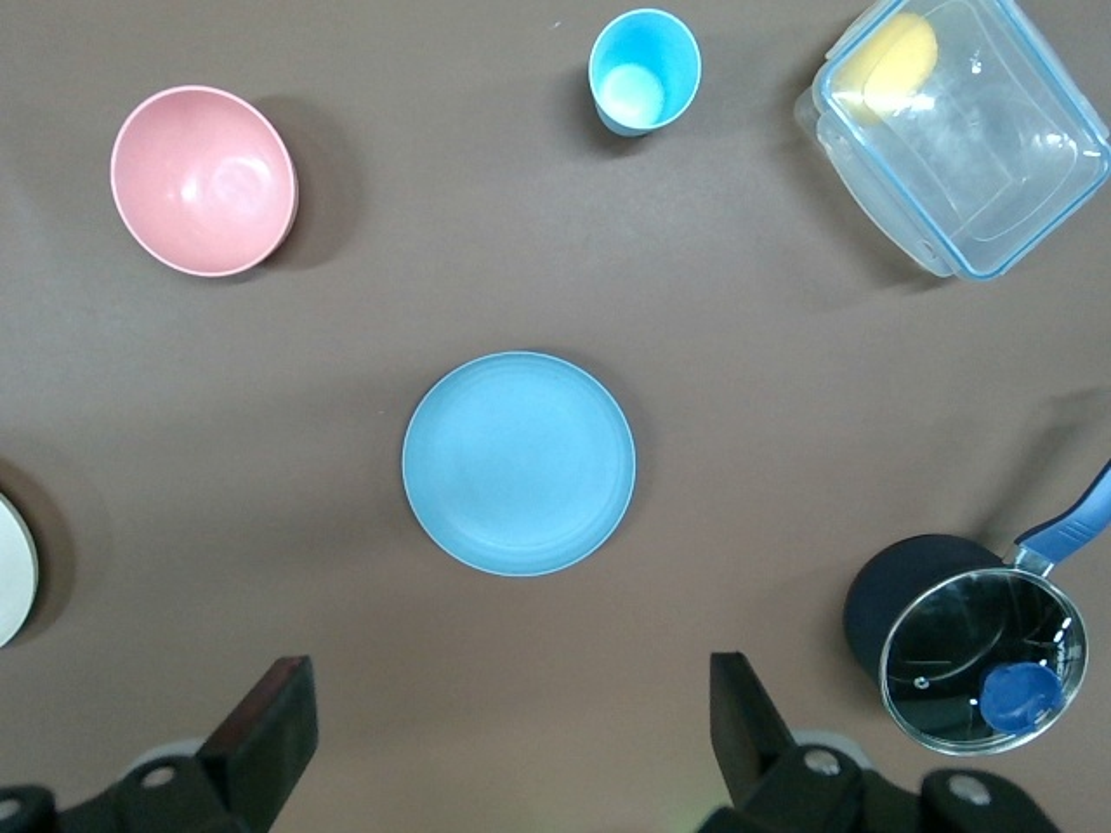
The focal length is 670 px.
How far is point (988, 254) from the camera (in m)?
0.492
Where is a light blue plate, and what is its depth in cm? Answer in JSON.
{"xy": [519, 462], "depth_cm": 58.9}
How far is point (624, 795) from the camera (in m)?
0.663
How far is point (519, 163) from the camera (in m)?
0.543
